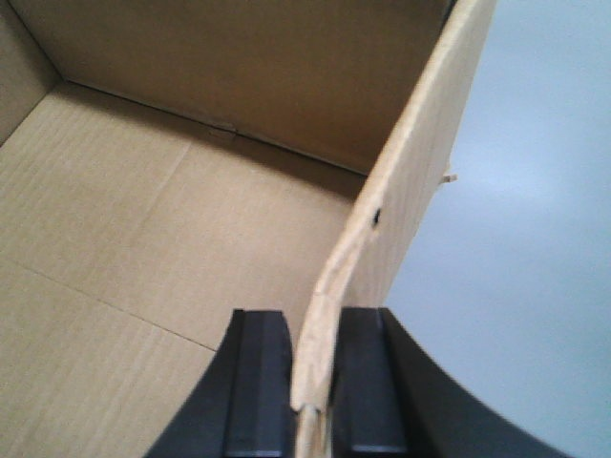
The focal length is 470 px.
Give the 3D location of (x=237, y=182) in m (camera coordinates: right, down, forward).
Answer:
(-0.049, -0.022, 0.343)

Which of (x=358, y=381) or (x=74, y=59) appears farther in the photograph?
(x=74, y=59)

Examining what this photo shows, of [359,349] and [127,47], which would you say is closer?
[359,349]

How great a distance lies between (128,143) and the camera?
36.5 cm

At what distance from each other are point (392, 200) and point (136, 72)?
0.282m

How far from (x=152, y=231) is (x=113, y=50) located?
13.0cm

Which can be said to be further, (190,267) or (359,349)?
(190,267)

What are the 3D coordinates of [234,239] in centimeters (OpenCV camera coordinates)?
(-4.8, 1.8, 32.2)

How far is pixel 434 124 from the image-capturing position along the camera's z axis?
153 mm

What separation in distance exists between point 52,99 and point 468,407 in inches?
16.26

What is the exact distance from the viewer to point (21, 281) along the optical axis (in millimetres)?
315

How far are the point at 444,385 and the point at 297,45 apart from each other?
0.224 meters

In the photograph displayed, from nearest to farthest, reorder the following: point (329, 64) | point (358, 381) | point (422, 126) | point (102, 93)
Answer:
1. point (358, 381)
2. point (422, 126)
3. point (329, 64)
4. point (102, 93)

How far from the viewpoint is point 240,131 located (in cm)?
35.7

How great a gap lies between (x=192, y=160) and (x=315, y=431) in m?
0.293

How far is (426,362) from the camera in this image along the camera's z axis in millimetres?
87

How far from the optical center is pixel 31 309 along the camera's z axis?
30.6 cm

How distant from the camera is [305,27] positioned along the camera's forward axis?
0.821 ft

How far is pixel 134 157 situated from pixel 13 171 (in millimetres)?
91

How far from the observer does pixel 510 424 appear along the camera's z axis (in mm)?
69

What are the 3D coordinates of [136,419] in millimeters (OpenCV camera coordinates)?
(-96, 118, 272)

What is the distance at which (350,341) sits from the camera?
0.096 m

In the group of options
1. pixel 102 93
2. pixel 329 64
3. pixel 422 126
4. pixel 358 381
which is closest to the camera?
pixel 358 381
